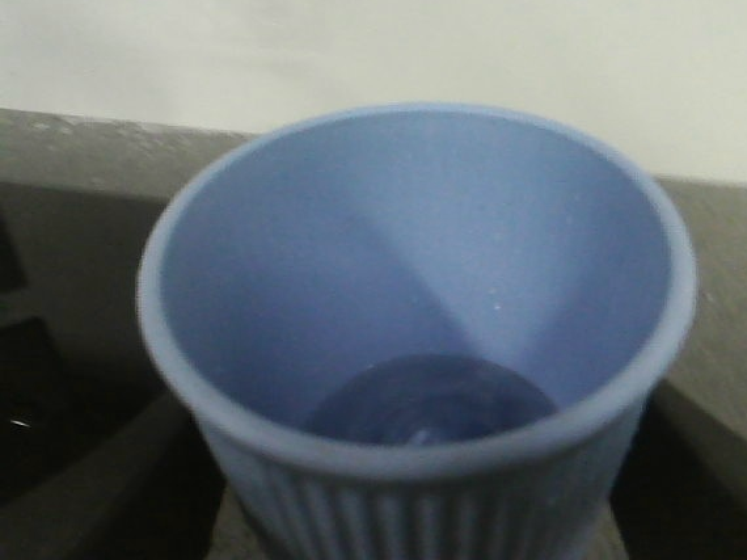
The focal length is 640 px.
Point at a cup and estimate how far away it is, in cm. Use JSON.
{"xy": [371, 259], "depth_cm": 12.9}
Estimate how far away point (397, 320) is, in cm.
13.9
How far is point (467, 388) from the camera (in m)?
0.149
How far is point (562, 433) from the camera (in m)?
0.072
